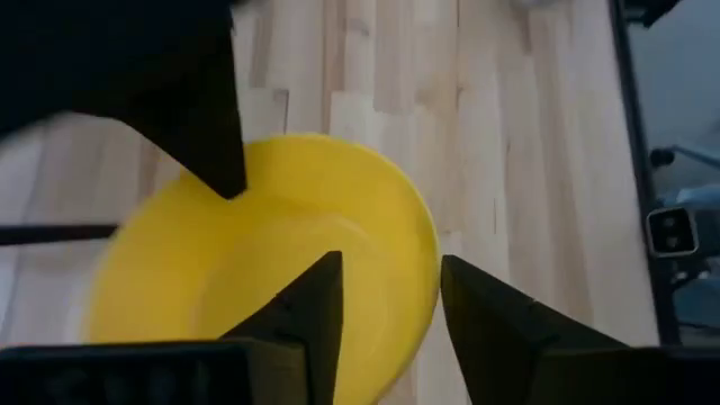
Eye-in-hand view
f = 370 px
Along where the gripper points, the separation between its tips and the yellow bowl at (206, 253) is 4.5 centimetres.
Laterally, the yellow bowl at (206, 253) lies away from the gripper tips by 7.9 centimetres left.
